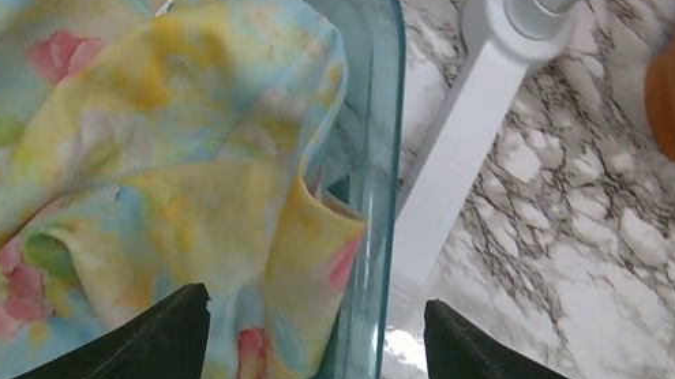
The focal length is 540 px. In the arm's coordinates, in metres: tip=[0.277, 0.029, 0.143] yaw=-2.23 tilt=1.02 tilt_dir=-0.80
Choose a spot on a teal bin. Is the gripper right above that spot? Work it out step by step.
Teal bin: pixel (382, 187)
Spot straight below the gripper: (287, 316)
Gap right in the picture ≈ 0.035 m
Gap up in the picture ≈ 0.049 m
Picture right, in the arm's axes = (cos(yaw), sin(yaw)) = (cos(-2.23), sin(-2.23)) = (-0.612, -0.790)
Picture up, in the arm's axes = (-sin(yaw), cos(yaw)) = (0.790, -0.612)
Move = gap right × picture right + gap up × picture up = 0.035 × (-0.612, -0.790) + 0.049 × (0.790, -0.612) = (0.017, -0.058) m
New position = tip + move = (0.277, 0.029) + (0.017, -0.058) = (0.294, -0.029) m
Length of the move = √(0.017² + (-0.058)²) = 0.060 m
Lined up (within 0.02 m)? 0.060 ≥ 0.02, so no
